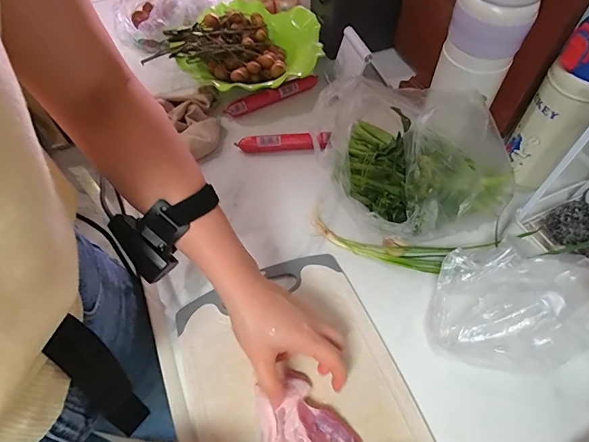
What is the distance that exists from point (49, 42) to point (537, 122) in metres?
0.504

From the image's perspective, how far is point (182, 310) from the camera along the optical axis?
0.456m

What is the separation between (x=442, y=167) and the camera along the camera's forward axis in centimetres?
40.8

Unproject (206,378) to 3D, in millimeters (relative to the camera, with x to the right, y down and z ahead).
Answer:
(-92, 166, 413)

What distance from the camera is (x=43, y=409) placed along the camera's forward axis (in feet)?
0.966

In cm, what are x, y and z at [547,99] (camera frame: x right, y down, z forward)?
(29.5, -14.2, 43.5)

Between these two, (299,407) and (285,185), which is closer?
(299,407)

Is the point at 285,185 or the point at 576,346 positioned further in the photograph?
the point at 285,185

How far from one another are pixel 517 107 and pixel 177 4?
1.931ft

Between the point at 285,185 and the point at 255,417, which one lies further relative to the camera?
the point at 285,185

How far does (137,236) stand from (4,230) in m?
0.160

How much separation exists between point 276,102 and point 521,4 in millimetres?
379

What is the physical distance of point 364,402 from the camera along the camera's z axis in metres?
0.394

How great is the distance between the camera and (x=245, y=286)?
1.169 ft

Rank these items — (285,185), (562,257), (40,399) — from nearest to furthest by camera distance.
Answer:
(40,399), (562,257), (285,185)

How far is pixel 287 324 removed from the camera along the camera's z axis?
1.151 feet

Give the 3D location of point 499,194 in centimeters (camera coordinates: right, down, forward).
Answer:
(26.7, -3.4, 48.8)

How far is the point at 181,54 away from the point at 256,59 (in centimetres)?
12.1

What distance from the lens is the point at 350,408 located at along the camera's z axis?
1.283ft

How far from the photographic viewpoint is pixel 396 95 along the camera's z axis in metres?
0.506

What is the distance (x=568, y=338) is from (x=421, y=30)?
21.86 inches

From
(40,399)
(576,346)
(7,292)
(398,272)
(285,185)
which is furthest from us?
(285,185)

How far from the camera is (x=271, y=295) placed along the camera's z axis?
360mm
